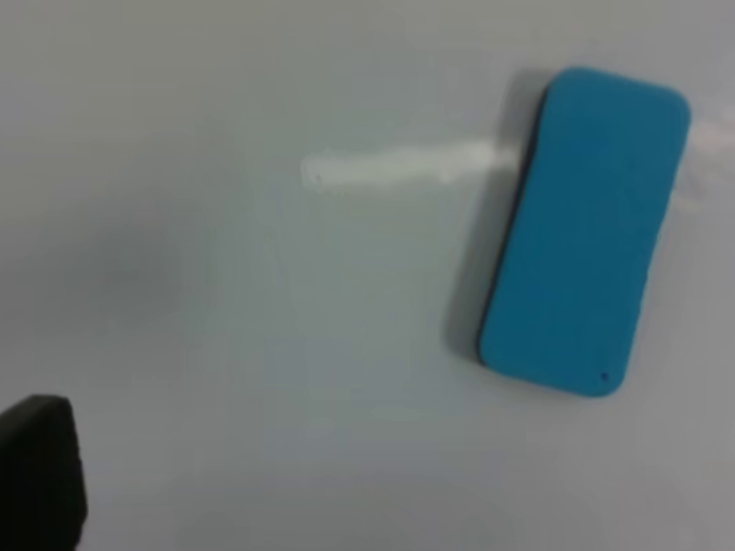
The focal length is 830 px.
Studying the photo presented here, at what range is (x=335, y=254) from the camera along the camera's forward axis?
0.298 meters

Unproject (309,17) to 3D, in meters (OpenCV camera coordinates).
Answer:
(-0.021, -0.093, 0.299)

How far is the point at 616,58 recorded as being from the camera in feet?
0.991

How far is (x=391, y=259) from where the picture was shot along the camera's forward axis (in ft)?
0.981

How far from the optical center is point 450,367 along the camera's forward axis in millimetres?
299

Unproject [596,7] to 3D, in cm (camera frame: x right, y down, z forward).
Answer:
(8.2, -9.7, 30.2)

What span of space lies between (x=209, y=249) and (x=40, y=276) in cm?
6.0

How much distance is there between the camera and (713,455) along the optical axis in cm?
30.2

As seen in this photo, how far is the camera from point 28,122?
29.5 centimetres

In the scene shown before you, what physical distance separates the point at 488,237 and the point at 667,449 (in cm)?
9.8

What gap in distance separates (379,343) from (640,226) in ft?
0.325

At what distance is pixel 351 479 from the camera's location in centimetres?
29.8

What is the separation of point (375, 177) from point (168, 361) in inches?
3.90

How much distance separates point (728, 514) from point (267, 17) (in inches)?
9.55

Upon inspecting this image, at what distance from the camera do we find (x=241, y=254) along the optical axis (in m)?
0.297

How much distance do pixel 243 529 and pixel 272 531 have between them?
0.010 metres

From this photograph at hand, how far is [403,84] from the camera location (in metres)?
0.300

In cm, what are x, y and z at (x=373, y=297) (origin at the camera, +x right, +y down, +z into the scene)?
(0.2, 0.8, 29.9)
